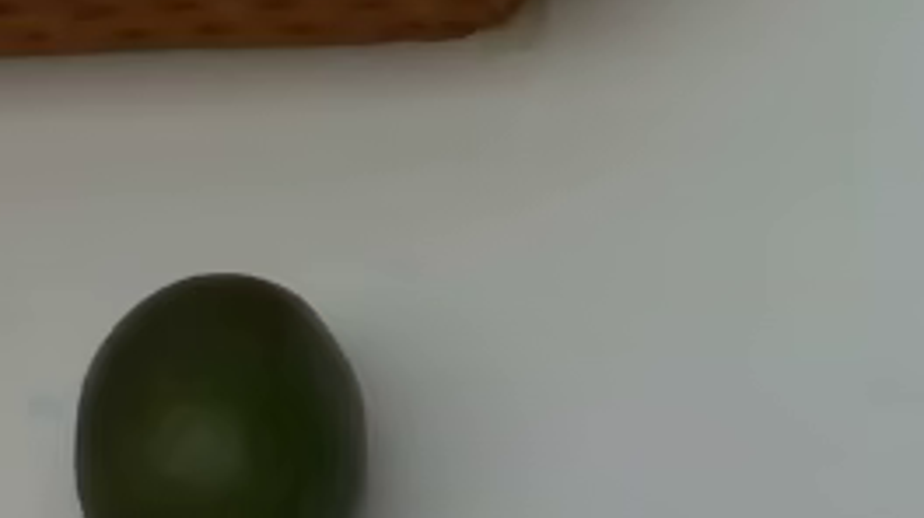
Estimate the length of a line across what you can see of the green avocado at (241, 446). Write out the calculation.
Actual size ≈ 5.7 cm
Edge pixels: (75, 446), (365, 446)
Size in pixels = 365 - 75 = 290 px
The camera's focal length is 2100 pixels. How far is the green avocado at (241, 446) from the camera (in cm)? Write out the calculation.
Distance = focal length · actual size / size in pixels = 2100 · 5.7 / 290 = 41.3 cm
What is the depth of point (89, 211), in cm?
52.1
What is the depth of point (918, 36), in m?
0.535
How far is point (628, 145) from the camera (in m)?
0.520
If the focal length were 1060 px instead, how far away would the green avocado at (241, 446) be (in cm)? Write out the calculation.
Distance = focal length · actual size / size in pixels = 1060 · 5.7 / 290 = 20.8 cm
